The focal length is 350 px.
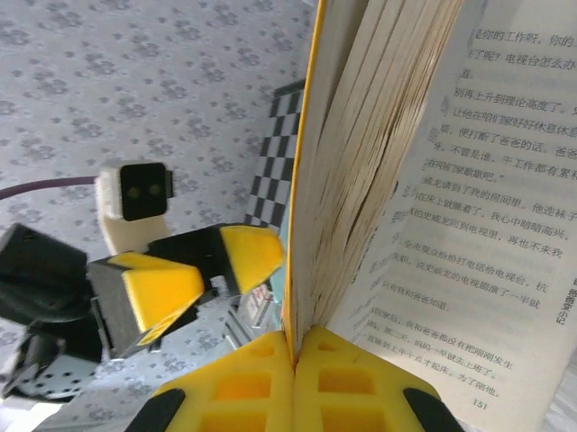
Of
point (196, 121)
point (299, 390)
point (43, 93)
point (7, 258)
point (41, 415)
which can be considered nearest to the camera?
point (299, 390)

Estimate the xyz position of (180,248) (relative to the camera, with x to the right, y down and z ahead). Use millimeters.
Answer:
(-86, 26, 277)

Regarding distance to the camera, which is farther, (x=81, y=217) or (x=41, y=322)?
(x=81, y=217)

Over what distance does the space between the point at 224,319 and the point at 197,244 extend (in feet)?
1.909

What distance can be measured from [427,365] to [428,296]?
3.7 centimetres

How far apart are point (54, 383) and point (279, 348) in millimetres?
323

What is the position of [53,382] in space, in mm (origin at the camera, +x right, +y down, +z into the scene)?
(-204, 144, 302)

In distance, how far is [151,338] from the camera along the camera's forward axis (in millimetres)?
208

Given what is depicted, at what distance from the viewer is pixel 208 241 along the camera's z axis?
0.298m

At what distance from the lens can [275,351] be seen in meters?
0.079

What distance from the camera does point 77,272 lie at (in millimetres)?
281

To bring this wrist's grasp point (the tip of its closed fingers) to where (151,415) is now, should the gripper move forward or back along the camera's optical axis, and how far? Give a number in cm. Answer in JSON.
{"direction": "back", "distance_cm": 3.7}

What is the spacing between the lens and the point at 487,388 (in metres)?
0.180

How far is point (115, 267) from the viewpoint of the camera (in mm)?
192

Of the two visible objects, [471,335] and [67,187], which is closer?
[471,335]

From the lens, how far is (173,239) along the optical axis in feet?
0.896

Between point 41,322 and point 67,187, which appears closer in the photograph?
point 41,322

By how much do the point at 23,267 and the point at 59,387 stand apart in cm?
12.6

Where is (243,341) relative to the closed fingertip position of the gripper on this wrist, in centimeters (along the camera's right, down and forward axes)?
(-9.5, 22.1, 62.5)

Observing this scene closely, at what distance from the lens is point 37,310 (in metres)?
0.264

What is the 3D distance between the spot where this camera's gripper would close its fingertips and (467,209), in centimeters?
13.4

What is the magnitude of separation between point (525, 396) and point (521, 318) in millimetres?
39

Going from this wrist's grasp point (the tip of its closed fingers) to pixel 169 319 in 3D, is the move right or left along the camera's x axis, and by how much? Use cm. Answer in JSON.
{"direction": "left", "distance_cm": 6.7}

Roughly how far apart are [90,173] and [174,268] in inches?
21.92

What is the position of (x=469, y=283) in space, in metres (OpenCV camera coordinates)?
(0.094, 0.035, 0.184)

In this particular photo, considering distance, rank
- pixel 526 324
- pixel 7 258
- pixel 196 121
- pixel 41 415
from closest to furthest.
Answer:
pixel 526 324 → pixel 7 258 → pixel 41 415 → pixel 196 121

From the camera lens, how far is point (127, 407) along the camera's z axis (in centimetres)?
75.4
